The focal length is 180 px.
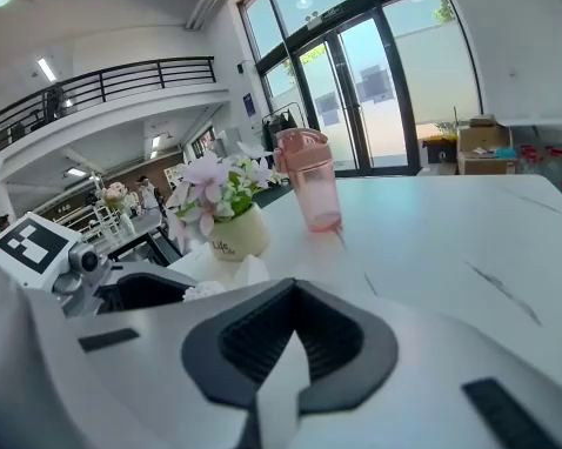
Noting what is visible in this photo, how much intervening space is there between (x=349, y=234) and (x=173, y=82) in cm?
462.6

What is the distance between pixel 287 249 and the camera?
12.13 inches

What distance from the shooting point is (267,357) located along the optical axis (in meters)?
0.086

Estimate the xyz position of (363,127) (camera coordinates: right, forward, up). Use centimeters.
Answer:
(124.8, 224.0, 144.7)

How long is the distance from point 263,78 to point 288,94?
72.5 centimetres

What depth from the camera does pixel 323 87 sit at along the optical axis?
228.7cm

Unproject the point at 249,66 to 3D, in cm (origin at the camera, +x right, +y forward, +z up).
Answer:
(-69.9, 267.8, 308.7)

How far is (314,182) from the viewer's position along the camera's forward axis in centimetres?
26.7

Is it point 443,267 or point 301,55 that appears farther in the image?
point 301,55

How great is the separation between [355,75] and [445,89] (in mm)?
1250

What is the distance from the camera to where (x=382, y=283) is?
178 mm

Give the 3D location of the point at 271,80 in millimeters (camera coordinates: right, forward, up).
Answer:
(-261, 2849, 2850)

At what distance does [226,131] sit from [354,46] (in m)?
3.274

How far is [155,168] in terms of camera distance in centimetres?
455.5

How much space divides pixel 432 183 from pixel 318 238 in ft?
0.962

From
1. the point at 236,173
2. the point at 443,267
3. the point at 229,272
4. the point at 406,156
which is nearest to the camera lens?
the point at 443,267

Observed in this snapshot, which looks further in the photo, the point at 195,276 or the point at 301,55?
the point at 301,55

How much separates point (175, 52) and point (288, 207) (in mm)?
4856

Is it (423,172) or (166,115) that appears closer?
(423,172)

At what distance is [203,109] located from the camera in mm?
3886

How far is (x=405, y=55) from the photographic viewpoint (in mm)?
1277

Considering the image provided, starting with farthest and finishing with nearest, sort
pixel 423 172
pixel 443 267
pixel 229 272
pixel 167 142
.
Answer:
pixel 167 142
pixel 423 172
pixel 229 272
pixel 443 267

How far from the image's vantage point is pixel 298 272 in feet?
0.822
